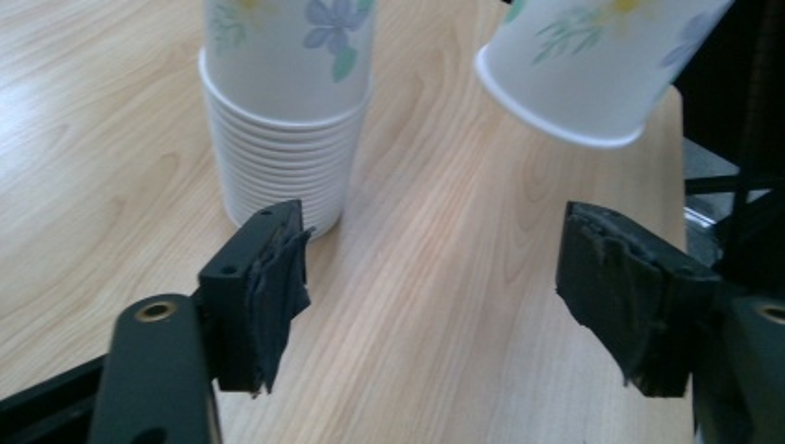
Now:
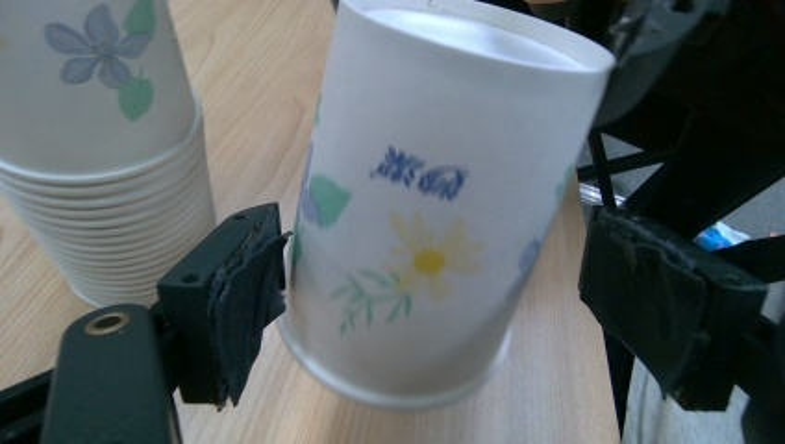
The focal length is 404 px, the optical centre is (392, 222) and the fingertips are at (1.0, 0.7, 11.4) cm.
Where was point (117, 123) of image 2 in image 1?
[324, 82]
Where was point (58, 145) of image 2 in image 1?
[278, 94]
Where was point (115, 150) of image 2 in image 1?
[316, 105]
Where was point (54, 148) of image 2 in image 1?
[274, 97]
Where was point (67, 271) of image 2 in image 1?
[236, 197]
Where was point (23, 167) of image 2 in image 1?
[241, 107]
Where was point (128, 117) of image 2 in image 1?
[333, 79]
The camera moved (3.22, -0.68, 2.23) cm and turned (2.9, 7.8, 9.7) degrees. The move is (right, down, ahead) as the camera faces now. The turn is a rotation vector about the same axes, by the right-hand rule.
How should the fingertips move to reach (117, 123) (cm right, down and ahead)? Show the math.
Same point in image 1: (324, 82)
Lens distortion: small
Without the rotation = (324, 82) rotated by (-2.9, -7.8, -9.7) degrees = (246, 118)
Disparity in x = 246 - 117 = 129 px
Pixels from centre = 246 - 392 = -146 px
Depth = (focal length * move right - pixels from centre * move ahead) / disparity = (404 * 3.22 - (-146) * 2.23) / 129 = (1300.88 - (-325.58)) / 129 = 1626.46 / 129 = 12.6 cm
Right of the camera = (x - centre x) * depth / focal length = (117 - 392) * 12.6 / 404 = -8.6 cm
Down from the camera = (y - centre y) * depth / focal length = (123 - 222) * 12.6 / 404 = -3.1 cm
Offset = (right, down, depth) - fingertips = (-8.6, -3.1, 12.6) - (1.0, 0.7, 11.4) = (-9.6, -3.8, 1.2) cm
Would closing now pinch that exact spot? no
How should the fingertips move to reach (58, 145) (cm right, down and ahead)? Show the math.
Same point in image 1: (278, 94)
Lens distortion: small
Without the rotation = (278, 94) rotated by (-2.9, -7.8, -9.7) degrees = (199, 136)
Disparity in x = 199 - 58 = 141 px
Pixels from centre = 199 - 392 = -193 px
Depth = (focal length * move right - pixels from centre * move ahead) / disparity = (404 * 3.22 - (-193) * 2.23) / 141 = (1300.88 - (-430.39)) / 141 = 1731.27 / 141 = 12.3 cm
Right of the camera = (x - centre x) * depth / focal length = (58 - 392) * 12.3 / 404 = -10.2 cm
Down from the camera = (y - centre y) * depth / focal length = (145 - 222) * 12.3 / 404 = -2.3 cm
Offset = (right, down, depth) - fingertips = (-10.2, -2.3, 12.3) - (1.0, 0.7, 11.4) = (-11.2, -3.0, 0.9) cm
Would closing now pinch that exact spot? no
